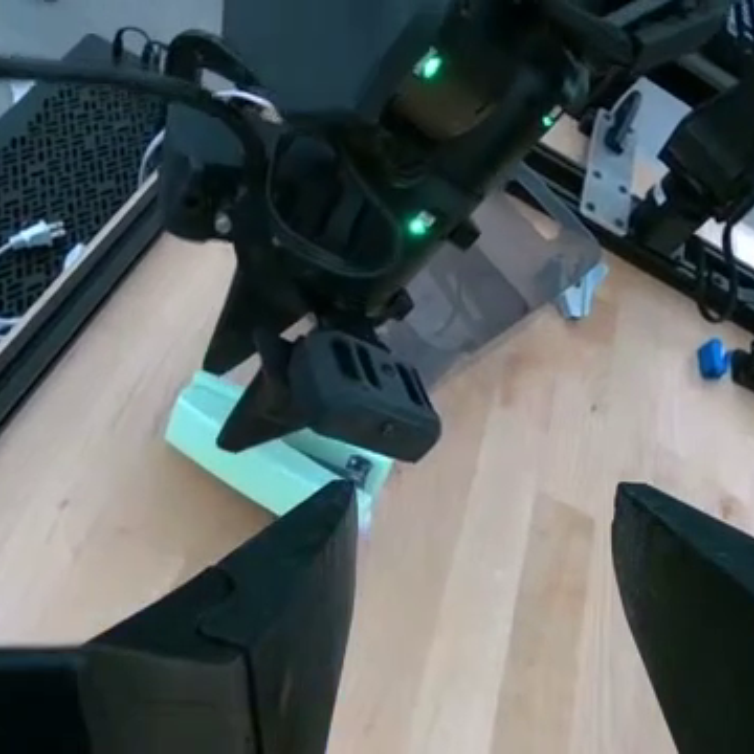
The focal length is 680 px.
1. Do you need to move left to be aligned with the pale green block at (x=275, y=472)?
yep
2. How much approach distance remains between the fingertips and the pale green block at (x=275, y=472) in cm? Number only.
21
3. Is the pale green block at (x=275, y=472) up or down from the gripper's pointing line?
down
